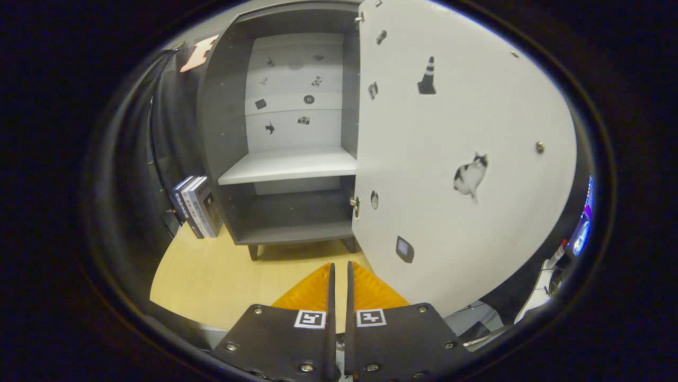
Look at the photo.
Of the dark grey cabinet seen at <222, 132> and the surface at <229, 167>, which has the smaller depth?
the dark grey cabinet seen at <222, 132>
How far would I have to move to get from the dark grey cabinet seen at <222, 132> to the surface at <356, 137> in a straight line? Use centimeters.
approximately 35.5 cm
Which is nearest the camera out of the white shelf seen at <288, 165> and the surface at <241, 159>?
the white shelf seen at <288, 165>
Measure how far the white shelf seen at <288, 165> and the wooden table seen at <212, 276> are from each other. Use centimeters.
approximately 46.4 cm
